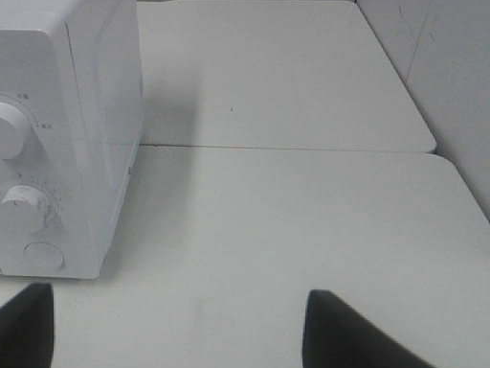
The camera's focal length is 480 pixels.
Question: Is the dial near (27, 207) over 1.7cm across? Yes or no?
Answer: Yes.

Question: Is the round button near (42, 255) skinnier than 6cm? Yes or no?
Answer: Yes.

Question: In which horizontal direction must the dial be translated to be centred in the frame?
Answer: Right.

